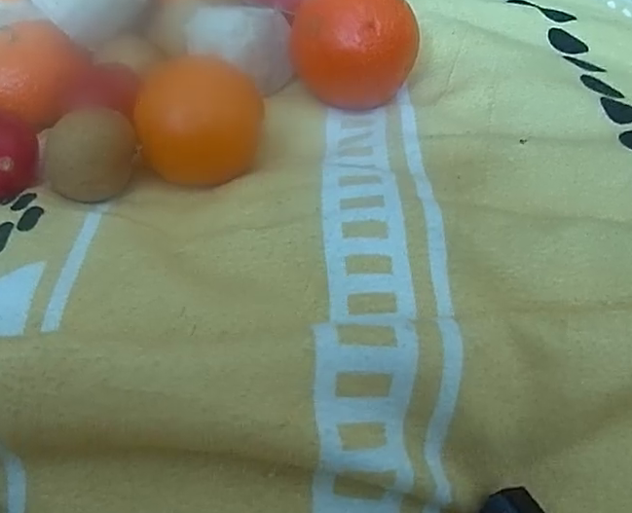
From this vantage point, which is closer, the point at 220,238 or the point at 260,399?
the point at 260,399

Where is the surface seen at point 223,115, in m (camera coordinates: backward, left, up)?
(-0.143, 0.022, 0.035)

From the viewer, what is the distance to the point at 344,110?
0.172 meters

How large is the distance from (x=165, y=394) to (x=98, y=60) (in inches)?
5.00

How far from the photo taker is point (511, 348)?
105 mm

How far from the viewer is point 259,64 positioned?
177 mm

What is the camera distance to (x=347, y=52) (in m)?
0.157

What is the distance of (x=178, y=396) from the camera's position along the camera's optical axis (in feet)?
0.283

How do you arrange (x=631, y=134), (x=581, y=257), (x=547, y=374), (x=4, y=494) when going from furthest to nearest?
1. (x=631, y=134)
2. (x=581, y=257)
3. (x=547, y=374)
4. (x=4, y=494)

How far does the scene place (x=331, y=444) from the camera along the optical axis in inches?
3.46

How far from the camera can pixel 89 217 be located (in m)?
0.133

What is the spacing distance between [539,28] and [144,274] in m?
0.188

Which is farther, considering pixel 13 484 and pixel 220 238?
pixel 220 238

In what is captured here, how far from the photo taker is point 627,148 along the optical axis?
158 millimetres

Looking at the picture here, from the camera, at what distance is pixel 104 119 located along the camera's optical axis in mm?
142

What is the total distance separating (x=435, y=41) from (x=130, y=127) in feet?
0.363

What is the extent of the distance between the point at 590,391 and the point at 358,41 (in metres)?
0.105

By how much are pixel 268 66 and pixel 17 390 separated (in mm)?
128

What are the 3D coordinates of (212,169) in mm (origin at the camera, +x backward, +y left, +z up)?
(-145, 25, 22)

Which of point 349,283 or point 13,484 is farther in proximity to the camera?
point 349,283

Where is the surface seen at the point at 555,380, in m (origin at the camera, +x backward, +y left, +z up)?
(-0.105, -0.046, -0.022)

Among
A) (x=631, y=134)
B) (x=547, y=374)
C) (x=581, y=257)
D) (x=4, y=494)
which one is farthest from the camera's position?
(x=631, y=134)

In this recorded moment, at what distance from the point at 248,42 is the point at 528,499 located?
148 mm
